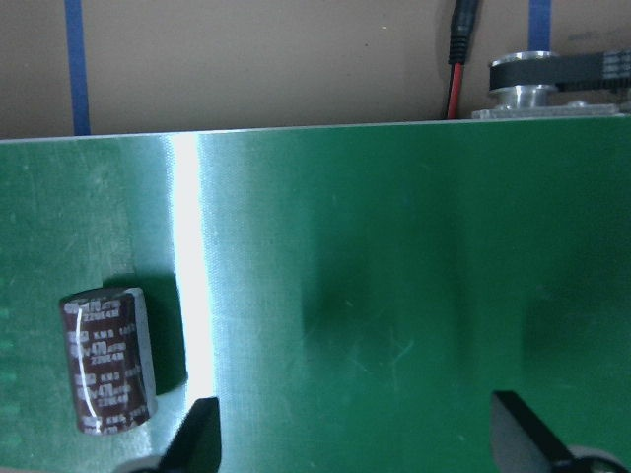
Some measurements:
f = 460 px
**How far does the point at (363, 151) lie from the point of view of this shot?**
Depth: 0.169 metres.

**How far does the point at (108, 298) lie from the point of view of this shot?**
Approximately 0.172 metres.

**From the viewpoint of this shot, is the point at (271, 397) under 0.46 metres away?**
Yes.

